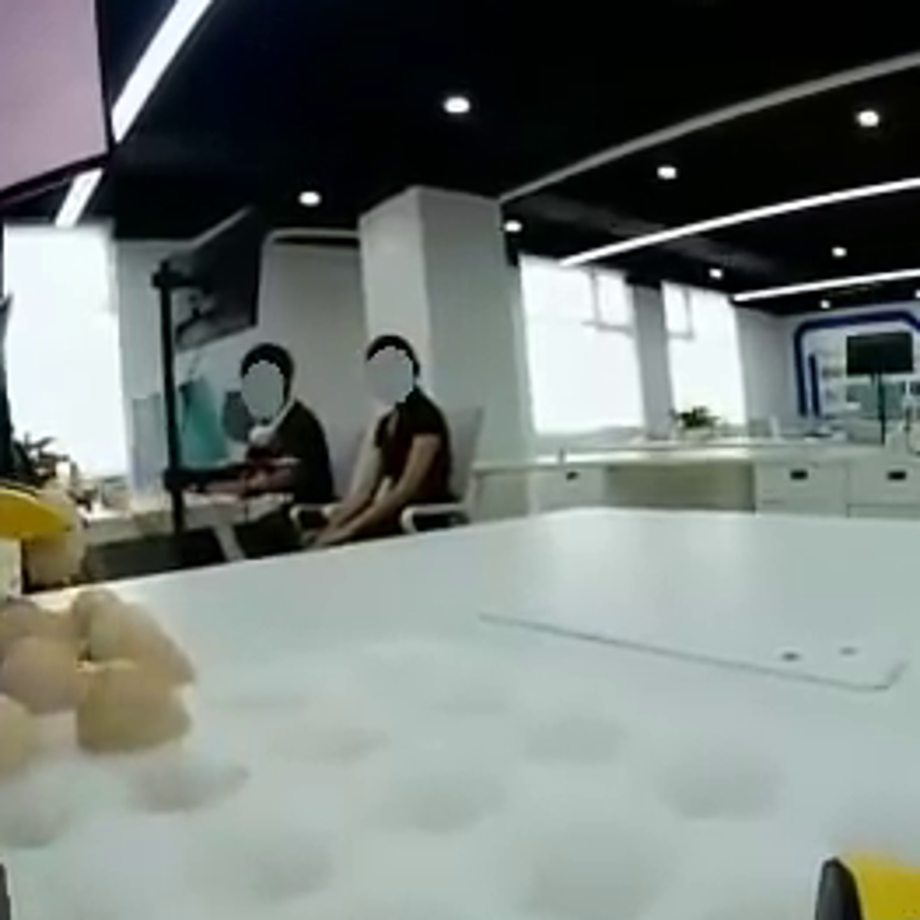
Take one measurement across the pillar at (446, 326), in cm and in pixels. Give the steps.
Physical span ≈ 97.9 cm
Edge pixels: (373, 332), (520, 320)
Apparent span = √((520 − 373)² + (332 − 320)²) = 147 px
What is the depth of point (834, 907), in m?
0.083
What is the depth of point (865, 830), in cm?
13.8
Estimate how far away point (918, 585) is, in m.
0.469
